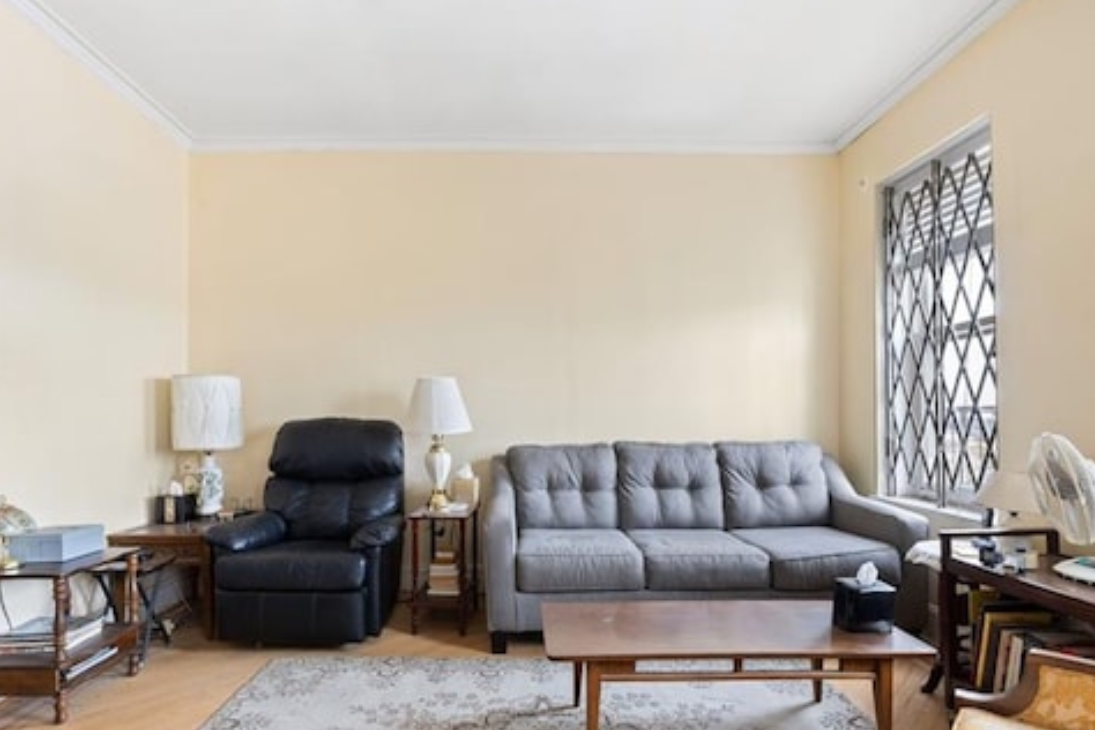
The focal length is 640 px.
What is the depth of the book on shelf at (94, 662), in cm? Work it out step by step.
Endpoints: (66, 677), (117, 647)
Physical span ≈ 23.1 cm
Span in pixels = √((117 - 66)² + (677 - 647)²) = 59 px
Depth = focal length × physical span / span in pixels = 640 × 23.1 / 59 = 250.6 cm
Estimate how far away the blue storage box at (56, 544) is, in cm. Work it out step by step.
Endpoints: (6, 548), (106, 540)
Physical span ≈ 38.4 cm
Span in pixels = √((106 - 6)² + (548 - 540)²) = 100 px
Depth = focal length × physical span / span in pixels = 640 × 38.4 / 100 = 245.8 cm
